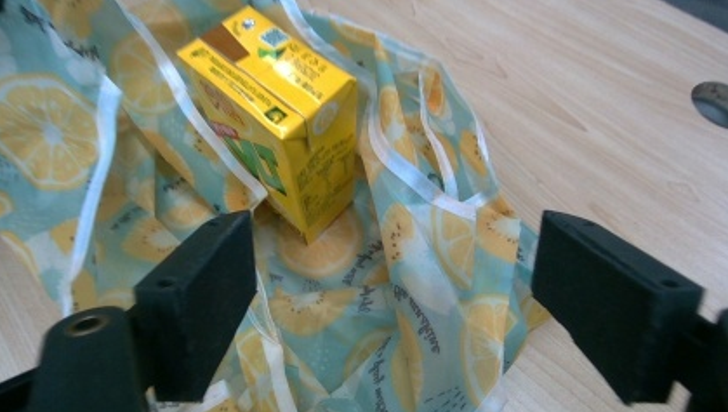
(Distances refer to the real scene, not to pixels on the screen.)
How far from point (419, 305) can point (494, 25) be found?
0.889 feet

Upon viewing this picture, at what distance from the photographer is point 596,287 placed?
0.251ft

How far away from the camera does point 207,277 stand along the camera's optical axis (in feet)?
0.24

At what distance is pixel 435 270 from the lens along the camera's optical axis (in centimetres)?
15.2

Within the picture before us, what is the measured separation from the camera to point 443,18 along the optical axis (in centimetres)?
32.2

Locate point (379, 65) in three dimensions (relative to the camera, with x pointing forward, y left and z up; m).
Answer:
(0.183, -0.008, 0.068)

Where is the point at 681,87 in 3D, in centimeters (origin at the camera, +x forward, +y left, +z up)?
(29.5, -24.9, 9.2)

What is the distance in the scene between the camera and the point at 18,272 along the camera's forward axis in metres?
0.21

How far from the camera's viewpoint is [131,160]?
21.6 centimetres

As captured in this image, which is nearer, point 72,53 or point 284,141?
point 284,141

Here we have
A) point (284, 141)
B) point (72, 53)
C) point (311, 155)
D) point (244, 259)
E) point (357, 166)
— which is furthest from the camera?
point (357, 166)

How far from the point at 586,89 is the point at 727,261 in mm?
147

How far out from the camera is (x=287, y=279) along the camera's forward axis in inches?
8.41

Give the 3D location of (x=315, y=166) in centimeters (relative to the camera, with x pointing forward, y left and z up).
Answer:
(16.6, 2.1, 1.8)

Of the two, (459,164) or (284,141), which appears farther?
(459,164)

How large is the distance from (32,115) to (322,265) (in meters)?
0.16

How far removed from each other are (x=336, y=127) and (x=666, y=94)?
0.28m

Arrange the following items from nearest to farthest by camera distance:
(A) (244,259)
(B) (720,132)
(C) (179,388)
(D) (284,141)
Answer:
(C) (179,388)
(A) (244,259)
(D) (284,141)
(B) (720,132)

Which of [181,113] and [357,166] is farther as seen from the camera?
[357,166]

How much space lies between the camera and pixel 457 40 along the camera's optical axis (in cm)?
31.0

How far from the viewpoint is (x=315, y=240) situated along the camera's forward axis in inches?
8.85

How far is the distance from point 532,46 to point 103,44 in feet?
0.99

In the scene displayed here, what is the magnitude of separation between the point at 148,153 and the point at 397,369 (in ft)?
0.60
